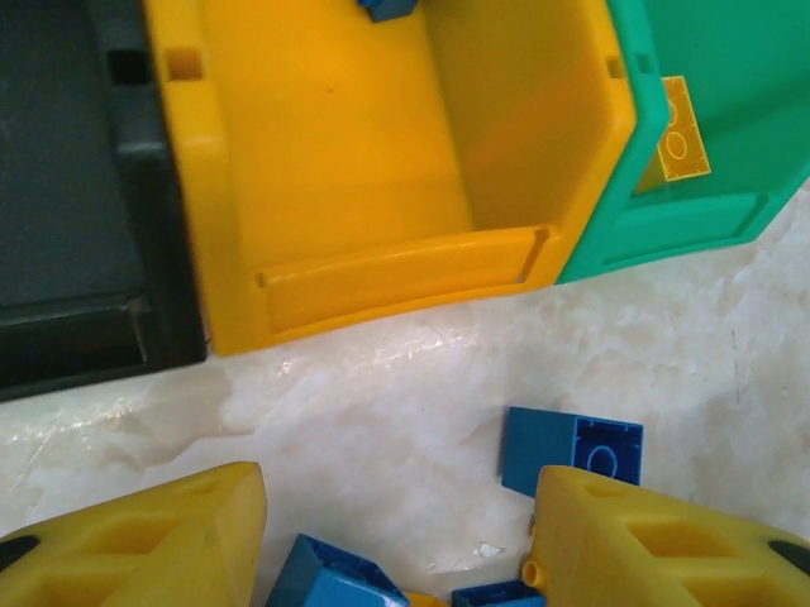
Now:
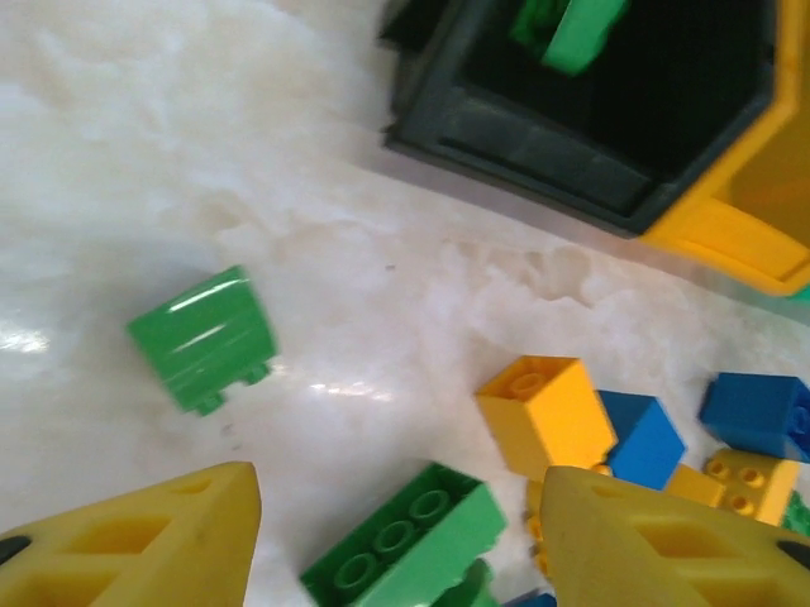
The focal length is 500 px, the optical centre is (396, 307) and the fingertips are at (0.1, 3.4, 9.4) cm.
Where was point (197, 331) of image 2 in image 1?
out of view
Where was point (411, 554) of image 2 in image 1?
out of view
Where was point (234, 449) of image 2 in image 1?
out of view
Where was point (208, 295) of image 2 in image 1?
out of view
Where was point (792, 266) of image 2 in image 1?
[525, 260]
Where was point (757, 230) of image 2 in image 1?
[410, 257]
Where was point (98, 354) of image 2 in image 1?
out of view
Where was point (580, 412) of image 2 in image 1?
out of view
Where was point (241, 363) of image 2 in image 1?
out of view
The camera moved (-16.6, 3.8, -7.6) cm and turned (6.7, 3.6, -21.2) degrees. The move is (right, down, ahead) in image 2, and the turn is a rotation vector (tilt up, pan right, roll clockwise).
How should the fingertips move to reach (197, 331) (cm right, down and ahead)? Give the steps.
Same point in image 1: out of view, so can't triangulate
Estimated depth ≈ 12.7 cm
Right of the camera = (x − centre x) × depth / focal length = (197 − 396) × 12.7 / 500 = -5.1 cm
Down from the camera = (y − centre y) × depth / focal length = (331 − 307) × 12.7 / 500 = 0.6 cm
Offset = (right, down, depth) − fingertips = (-5.1, 0.6, 12.7) − (0.1, 3.4, 9.4) = (-5.2, -2.8, 3.3) cm
Between the fingers? no
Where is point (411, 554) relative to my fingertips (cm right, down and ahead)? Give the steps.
Same point in image 1: out of view, so can't triangulate
Estimated depth ≈ 14.9 cm
Right of the camera = (x − centre x) × depth / focal length = (411 − 396) × 14.9 / 500 = 0.4 cm
Down from the camera = (y − centre y) × depth / focal length = (554 − 307) × 14.9 / 500 = 7.4 cm
Offset = (right, down, depth) − fingertips = (0.4, 7.4, 14.9) − (0.1, 3.4, 9.4) = (0.3, 4.0, 5.5) cm
Between the fingers? no
